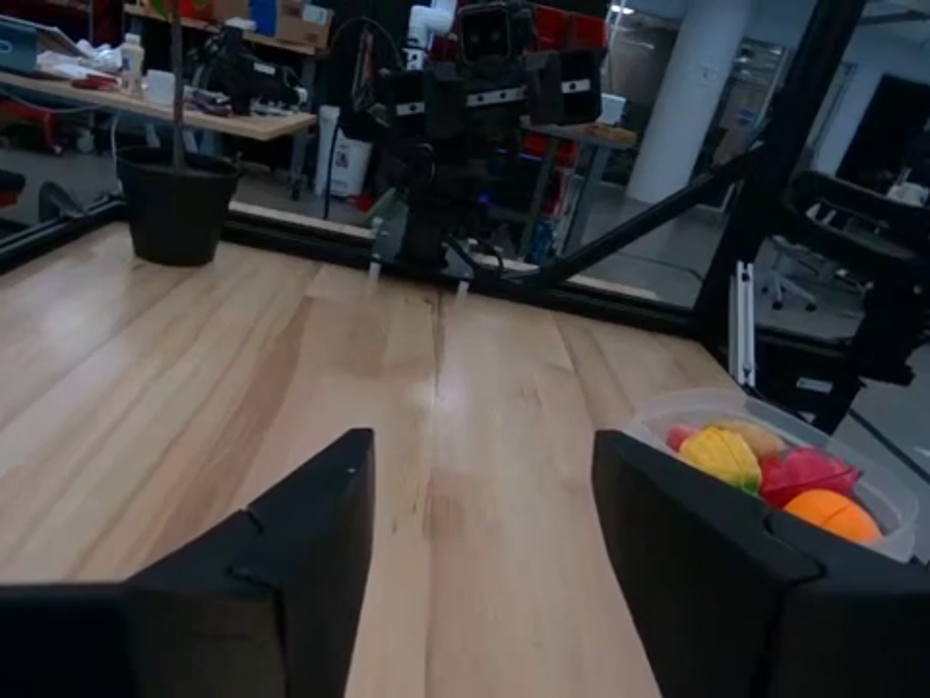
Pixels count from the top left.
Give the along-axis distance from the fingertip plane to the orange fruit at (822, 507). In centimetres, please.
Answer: 23.7 centimetres
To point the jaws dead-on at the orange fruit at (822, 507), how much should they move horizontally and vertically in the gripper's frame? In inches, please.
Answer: right 9.2 inches, then down 6.5 inches
